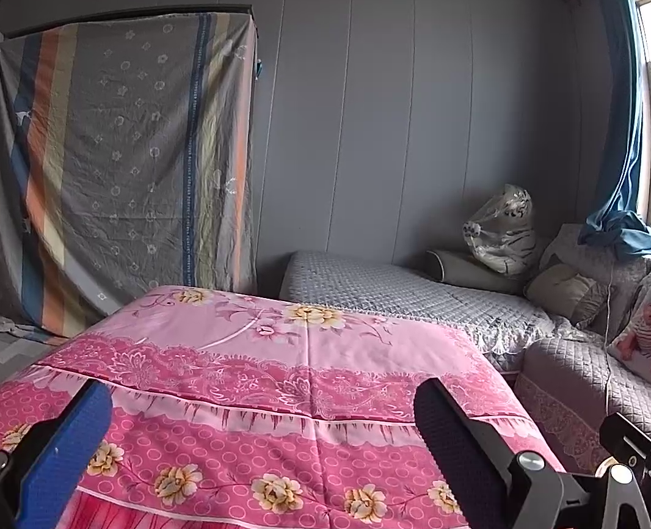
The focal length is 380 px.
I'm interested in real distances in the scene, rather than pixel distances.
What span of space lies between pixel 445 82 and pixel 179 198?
169.3 cm

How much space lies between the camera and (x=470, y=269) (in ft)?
6.46

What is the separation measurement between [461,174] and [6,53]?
2749 mm

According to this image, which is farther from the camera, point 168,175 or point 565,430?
point 168,175

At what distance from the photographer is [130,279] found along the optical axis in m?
1.55

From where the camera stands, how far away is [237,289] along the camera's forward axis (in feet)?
5.46

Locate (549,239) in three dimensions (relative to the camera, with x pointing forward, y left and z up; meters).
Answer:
(2.106, -1.452, 0.168)

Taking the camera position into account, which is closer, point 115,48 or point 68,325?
point 115,48

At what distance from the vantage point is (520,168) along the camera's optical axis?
2.18m

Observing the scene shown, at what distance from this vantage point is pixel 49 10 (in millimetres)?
1603

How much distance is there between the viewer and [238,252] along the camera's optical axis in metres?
1.65

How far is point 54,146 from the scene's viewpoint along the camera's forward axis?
1.39 meters

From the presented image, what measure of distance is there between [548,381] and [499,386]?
0.76m

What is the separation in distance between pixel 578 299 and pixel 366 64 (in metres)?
1.69

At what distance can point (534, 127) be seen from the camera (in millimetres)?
2136

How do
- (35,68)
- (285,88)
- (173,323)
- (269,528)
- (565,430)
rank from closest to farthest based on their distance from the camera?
(269,528)
(173,323)
(565,430)
(35,68)
(285,88)

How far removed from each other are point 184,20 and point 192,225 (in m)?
0.97

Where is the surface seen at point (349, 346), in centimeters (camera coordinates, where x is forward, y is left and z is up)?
(64.9, -4.4, -14.3)

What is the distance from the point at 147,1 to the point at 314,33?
1.08 m

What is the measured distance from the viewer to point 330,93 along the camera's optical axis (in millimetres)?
1992

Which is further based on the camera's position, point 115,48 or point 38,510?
point 115,48

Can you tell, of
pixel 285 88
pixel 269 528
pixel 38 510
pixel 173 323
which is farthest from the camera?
pixel 285 88

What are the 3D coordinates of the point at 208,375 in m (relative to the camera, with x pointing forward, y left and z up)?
(0.477, 0.156, -0.152)
